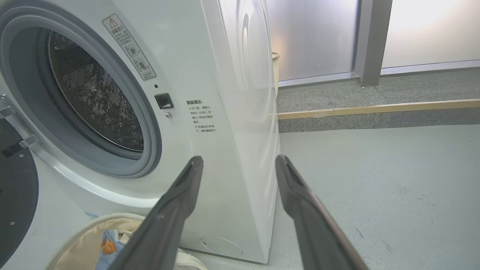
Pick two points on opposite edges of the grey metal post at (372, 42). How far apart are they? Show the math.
Physical size ≈ 12.8 cm
Edges: (357, 41), (385, 43)
Size in pixels = sqrt((385 - 357)^2 + (43 - 41)^2) = 28 px
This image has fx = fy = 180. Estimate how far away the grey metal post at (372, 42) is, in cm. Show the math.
Depth = focal length * physical size / size in pixels = 180 * 12.8 / 28 = 82.3 cm
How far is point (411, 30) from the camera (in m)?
0.855
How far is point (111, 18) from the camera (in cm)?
21.0
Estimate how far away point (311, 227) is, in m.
0.068
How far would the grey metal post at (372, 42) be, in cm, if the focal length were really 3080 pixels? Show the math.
Depth = focal length * physical size / size in pixels = 3080 * 12.8 / 28 = 1408.0 cm
